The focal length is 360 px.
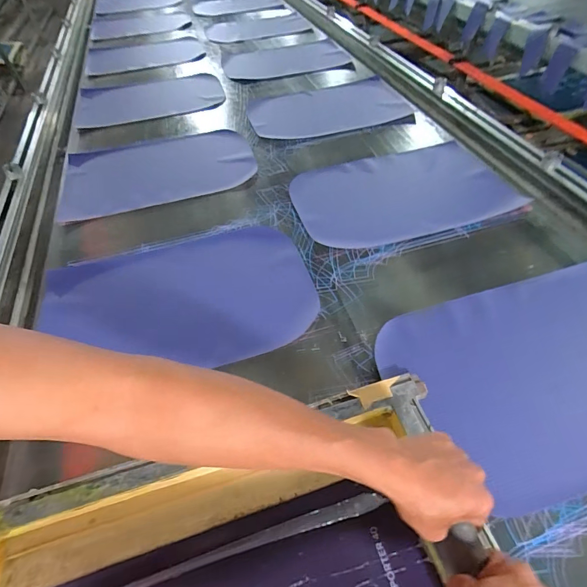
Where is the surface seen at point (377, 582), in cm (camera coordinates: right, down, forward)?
(9.7, 33.4, 42.2)

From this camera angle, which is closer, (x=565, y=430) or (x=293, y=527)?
(x=293, y=527)

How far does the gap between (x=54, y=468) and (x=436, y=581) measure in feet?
1.728

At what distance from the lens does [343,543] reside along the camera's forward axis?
44.6 centimetres

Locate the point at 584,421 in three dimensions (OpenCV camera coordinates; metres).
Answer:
(0.417, 0.184, 0.523)

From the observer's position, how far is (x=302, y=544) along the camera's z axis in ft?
1.470

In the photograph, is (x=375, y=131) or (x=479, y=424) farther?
(x=375, y=131)

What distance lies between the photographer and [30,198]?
855 mm

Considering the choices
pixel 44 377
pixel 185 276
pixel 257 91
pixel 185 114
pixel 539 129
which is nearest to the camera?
pixel 44 377

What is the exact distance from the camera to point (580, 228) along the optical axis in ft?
2.641

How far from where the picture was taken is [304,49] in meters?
1.524

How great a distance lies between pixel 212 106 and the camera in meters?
1.205

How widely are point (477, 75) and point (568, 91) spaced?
0.464 m

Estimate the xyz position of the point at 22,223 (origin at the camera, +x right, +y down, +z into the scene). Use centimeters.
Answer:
(-58.9, -15.3, 78.6)

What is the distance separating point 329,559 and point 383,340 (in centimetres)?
32.2

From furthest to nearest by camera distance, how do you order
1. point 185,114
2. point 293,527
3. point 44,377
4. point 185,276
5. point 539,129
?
1. point 539,129
2. point 185,114
3. point 185,276
4. point 293,527
5. point 44,377

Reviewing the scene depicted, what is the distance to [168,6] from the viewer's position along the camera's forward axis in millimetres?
1777

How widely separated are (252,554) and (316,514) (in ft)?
0.294

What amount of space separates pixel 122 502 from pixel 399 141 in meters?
1.067

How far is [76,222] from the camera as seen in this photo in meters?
0.820

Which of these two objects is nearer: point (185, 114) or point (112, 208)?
point (112, 208)

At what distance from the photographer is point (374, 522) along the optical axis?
0.456 m

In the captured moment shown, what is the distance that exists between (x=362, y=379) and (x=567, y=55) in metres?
1.698
